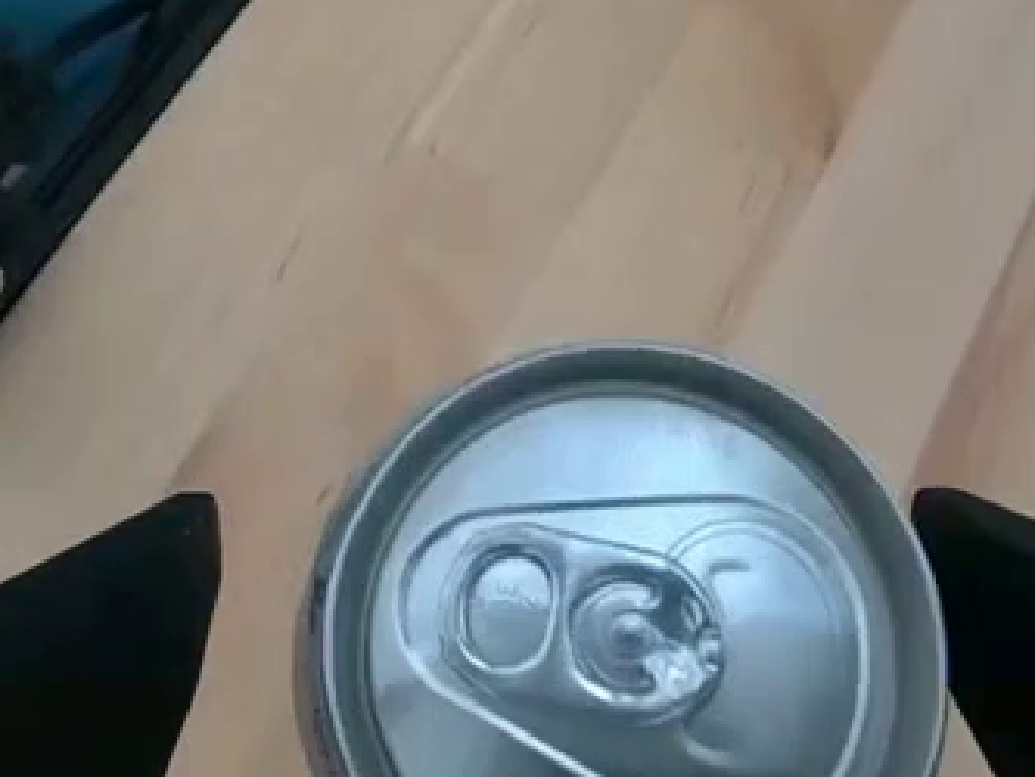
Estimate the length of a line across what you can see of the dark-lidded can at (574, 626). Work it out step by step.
Actual span ≈ 5.4 cm
Endpoints: (303, 626), (940, 626)
Span in pixels = 940 − 303 = 637 px
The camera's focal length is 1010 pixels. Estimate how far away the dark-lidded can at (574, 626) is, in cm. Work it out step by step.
Distance from the camera = focal length × actual span / span in pixels = 1010 × 5.4 / 637 = 8.6 cm
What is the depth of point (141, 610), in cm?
8.7
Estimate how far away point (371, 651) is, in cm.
8.4
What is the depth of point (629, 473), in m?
0.087
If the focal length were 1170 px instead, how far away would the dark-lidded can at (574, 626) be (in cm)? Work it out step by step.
Distance from the camera = focal length × actual span / span in pixels = 1170 × 5.4 / 637 = 9.9 cm
